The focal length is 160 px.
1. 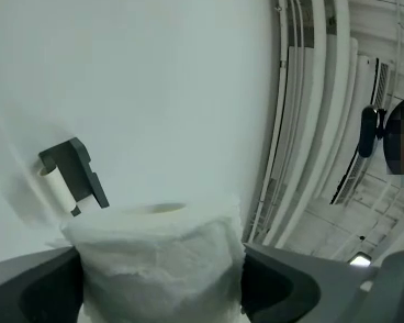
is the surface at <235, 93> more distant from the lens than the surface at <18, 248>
Yes.
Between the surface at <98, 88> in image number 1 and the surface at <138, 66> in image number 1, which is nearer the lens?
The surface at <98, 88> in image number 1.
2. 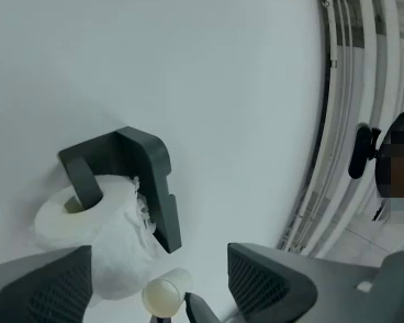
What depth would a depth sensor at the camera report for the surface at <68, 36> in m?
0.126 m.
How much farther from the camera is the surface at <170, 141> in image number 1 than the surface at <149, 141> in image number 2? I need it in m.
0.463 m.
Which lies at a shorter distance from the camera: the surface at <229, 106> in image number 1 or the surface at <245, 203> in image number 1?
The surface at <229, 106> in image number 1.
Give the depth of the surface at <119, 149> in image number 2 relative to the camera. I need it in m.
0.201 m.
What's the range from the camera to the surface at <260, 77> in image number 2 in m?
0.443 m.
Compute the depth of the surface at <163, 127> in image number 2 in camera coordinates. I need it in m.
0.263 m.
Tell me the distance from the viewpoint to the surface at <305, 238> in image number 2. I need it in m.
1.808 m.
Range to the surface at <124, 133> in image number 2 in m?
0.190 m.
